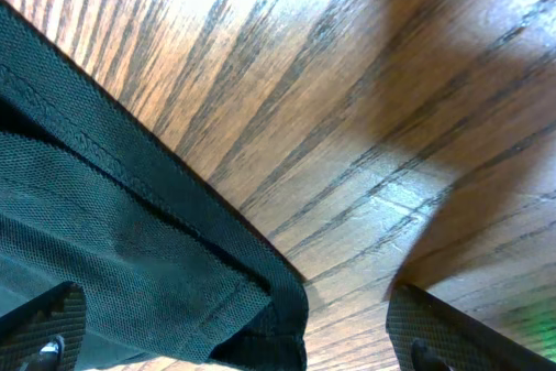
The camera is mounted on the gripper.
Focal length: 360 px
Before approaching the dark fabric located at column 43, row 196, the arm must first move 2.2 inches left and 0.9 inches up.
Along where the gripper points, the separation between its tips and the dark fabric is 0.7 inches.
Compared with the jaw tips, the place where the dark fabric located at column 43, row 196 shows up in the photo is higher.
